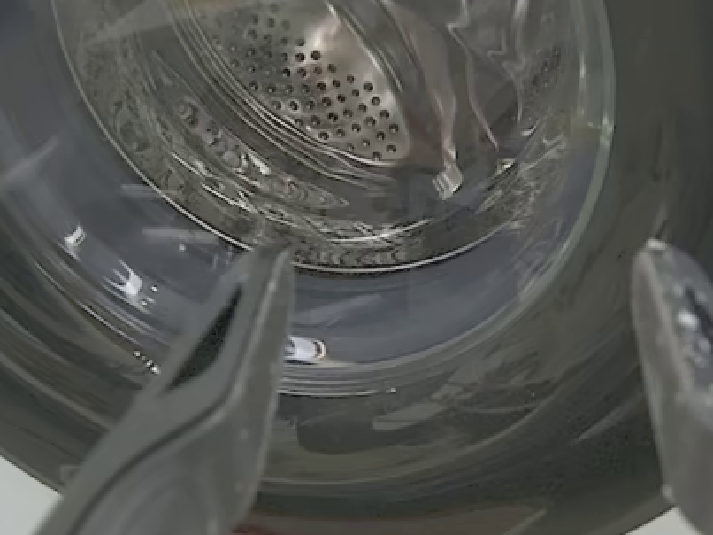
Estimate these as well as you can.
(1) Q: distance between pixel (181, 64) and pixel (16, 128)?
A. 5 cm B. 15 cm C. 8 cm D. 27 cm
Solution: C
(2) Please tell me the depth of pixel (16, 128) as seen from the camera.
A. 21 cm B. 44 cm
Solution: B
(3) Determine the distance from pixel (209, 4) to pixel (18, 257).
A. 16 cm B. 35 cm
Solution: A
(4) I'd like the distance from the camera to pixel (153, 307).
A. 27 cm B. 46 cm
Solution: B
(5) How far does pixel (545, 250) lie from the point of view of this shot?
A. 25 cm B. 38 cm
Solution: B
